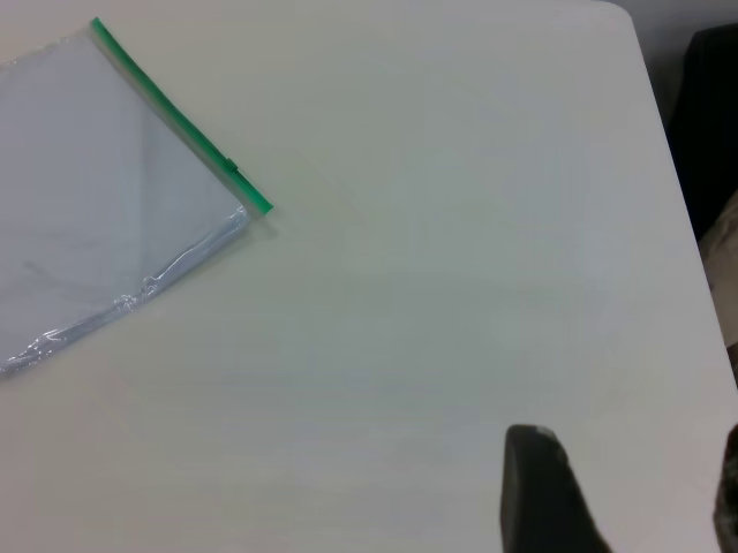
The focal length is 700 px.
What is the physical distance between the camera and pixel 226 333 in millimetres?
523

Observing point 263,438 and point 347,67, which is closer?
point 263,438

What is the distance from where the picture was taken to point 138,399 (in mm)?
495

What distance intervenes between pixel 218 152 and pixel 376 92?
0.159 m

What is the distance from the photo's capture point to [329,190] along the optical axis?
595mm

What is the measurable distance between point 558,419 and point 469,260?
0.464ft

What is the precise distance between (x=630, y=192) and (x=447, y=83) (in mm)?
196

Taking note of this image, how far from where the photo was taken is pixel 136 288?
543 mm

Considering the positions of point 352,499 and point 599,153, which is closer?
point 352,499

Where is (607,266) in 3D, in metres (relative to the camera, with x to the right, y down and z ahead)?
(0.192, -0.012, 0.555)

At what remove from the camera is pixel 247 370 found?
506 millimetres

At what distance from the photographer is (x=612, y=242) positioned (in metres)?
0.569

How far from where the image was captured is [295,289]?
0.543 m

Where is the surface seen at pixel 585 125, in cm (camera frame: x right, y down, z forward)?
(20.1, -14.2, 63.7)

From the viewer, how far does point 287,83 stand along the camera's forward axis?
2.175 ft

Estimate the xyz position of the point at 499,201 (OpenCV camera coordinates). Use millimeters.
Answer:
(115, -69, 590)

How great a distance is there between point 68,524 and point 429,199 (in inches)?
14.13

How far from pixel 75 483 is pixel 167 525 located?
70 mm

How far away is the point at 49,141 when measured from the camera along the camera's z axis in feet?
2.044

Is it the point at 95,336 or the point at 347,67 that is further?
the point at 347,67

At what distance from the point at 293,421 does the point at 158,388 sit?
0.099m
